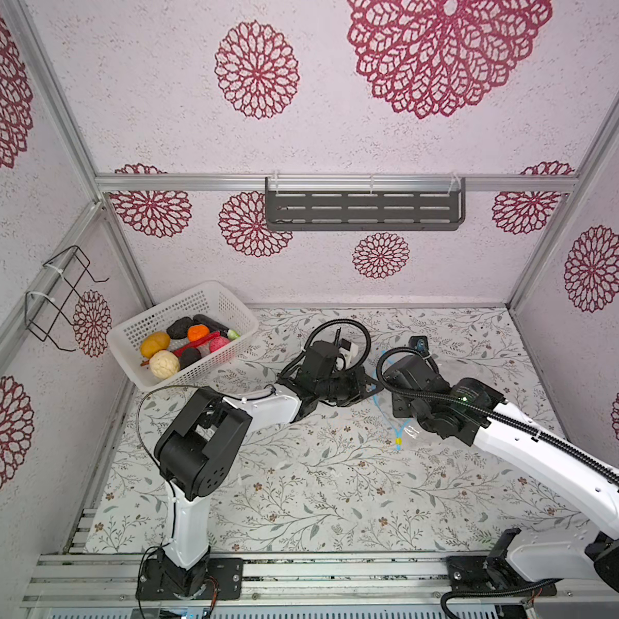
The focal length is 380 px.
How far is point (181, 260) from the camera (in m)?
1.137
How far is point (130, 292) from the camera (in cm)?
117.6
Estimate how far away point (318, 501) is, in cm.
85.0
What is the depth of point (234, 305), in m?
1.117
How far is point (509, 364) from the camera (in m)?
1.095
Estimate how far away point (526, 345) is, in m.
1.204
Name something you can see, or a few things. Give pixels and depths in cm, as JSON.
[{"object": "pink red toy ball", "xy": [217, 343], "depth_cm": 105.4}, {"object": "orange toy fruit", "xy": [198, 332], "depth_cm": 110.5}, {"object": "white perforated plastic basket", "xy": [125, 337], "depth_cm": 106.0}, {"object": "yellow toy potato", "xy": [156, 341], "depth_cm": 107.4}, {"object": "dark eggplant toy green tip", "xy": [214, 326], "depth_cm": 114.3}, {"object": "black textured toy ball", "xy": [178, 330], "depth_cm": 110.6}]
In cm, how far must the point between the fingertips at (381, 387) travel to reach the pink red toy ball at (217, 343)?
46.4
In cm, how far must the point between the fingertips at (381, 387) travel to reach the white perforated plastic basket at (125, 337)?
71.1
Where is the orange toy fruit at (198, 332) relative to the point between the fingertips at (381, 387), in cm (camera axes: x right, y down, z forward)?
-49.1, -13.3, 21.2
